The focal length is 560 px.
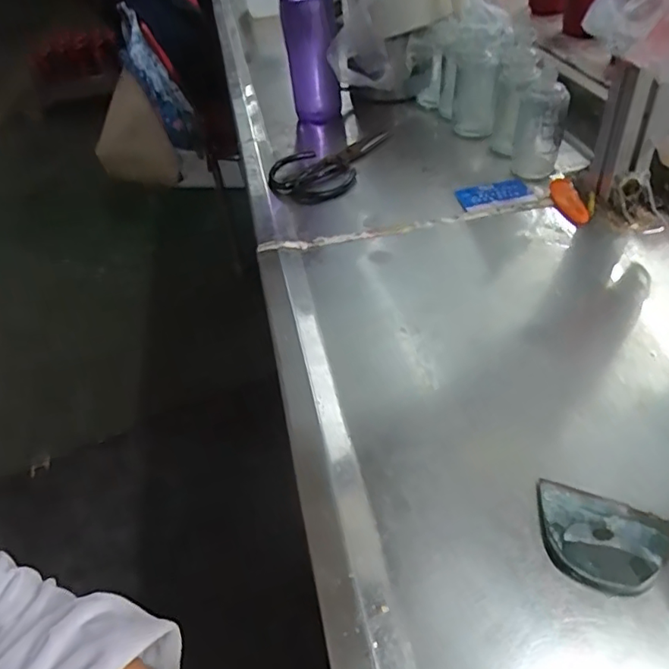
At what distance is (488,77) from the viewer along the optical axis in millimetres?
754

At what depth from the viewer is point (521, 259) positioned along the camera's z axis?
58.8 cm

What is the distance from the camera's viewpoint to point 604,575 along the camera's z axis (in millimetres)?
314

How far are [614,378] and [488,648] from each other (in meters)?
0.40

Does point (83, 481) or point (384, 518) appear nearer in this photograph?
point (384, 518)

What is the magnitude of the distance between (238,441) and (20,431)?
0.90 metres

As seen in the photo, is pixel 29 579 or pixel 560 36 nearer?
pixel 29 579

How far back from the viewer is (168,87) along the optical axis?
132.0 centimetres

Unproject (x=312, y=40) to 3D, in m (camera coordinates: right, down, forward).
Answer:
(-0.033, -0.426, 0.814)

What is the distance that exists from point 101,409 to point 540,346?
143.3 centimetres

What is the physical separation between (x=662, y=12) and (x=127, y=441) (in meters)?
1.11

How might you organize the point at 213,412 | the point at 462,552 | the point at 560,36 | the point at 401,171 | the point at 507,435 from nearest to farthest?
the point at 462,552 → the point at 507,435 → the point at 401,171 → the point at 560,36 → the point at 213,412

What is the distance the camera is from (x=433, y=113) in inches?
34.05

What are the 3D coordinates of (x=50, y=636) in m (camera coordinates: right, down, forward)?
(-0.133, 0.141, 0.256)

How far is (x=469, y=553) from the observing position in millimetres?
340

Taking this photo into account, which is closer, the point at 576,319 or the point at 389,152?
the point at 576,319

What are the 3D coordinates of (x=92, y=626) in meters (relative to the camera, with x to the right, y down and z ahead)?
(-0.121, 0.146, 0.273)

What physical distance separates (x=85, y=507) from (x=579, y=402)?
1003 millimetres

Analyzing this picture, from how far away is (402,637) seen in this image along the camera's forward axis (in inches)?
12.04

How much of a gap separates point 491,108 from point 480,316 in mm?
334

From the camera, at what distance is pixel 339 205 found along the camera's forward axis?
66.5cm

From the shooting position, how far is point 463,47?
2.563ft

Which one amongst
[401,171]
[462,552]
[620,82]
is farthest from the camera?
[401,171]
